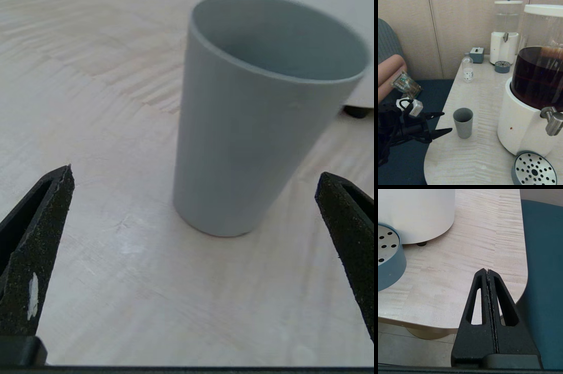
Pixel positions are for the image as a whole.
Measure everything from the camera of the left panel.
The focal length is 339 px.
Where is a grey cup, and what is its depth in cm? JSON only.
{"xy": [258, 119], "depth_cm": 13.8}
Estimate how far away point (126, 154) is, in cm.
24.8
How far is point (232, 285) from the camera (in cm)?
18.8
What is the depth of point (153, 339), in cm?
16.5
